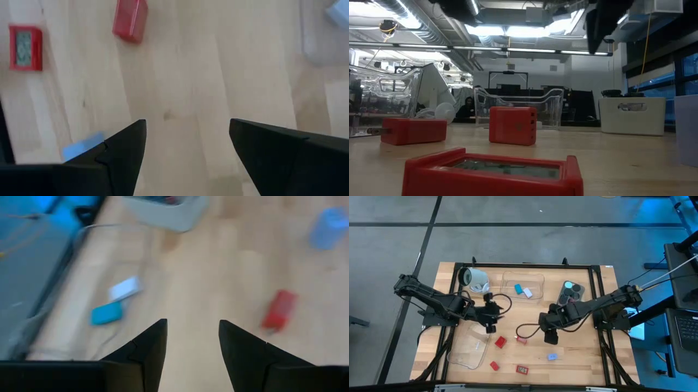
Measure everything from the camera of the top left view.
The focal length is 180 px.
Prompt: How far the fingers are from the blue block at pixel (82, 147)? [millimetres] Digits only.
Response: 159

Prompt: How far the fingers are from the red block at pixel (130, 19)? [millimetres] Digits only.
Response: 162

